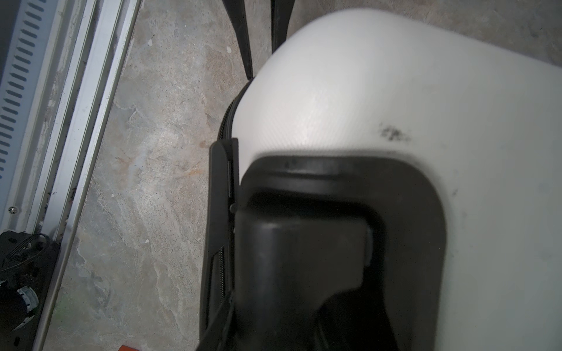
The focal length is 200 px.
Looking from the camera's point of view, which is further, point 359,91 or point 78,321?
point 78,321

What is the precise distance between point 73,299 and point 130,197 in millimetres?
179

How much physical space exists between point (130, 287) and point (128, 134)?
23.0cm

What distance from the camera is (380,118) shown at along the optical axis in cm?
5.7

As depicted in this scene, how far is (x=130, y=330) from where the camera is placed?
32.8 centimetres

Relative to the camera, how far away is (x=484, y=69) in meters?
0.063

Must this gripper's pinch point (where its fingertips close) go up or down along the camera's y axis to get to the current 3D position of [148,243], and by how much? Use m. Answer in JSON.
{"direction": "down", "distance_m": 0.038}

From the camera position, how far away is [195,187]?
1.046ft

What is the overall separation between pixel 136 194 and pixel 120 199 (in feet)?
0.080

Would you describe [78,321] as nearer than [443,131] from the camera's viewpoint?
No

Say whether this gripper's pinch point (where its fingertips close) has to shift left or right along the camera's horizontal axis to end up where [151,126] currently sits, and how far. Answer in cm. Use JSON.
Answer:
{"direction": "left", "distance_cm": 18.8}

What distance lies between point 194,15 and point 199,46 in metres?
0.041

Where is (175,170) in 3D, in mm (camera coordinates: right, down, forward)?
(-156, -20, 312)

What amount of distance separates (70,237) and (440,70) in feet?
1.473

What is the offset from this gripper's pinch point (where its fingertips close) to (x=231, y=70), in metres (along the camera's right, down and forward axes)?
(-0.067, -0.218, 0.214)

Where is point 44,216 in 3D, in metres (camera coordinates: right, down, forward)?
(-0.341, 0.044, 0.293)

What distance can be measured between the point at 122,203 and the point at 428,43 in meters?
0.381

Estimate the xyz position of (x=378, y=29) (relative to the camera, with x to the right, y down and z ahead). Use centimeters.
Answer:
(3.2, -4.4, 6.0)

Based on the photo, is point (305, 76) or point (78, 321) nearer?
point (305, 76)

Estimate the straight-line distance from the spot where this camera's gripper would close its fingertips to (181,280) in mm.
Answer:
299

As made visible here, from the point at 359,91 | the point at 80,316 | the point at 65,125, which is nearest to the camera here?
the point at 359,91

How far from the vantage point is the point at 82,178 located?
29.5 cm

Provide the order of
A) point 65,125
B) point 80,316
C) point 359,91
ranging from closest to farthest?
point 359,91
point 65,125
point 80,316

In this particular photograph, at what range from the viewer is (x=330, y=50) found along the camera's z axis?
0.060 meters

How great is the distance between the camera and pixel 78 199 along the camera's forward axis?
0.297 meters

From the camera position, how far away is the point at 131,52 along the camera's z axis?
0.947 feet

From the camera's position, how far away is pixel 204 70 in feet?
0.997
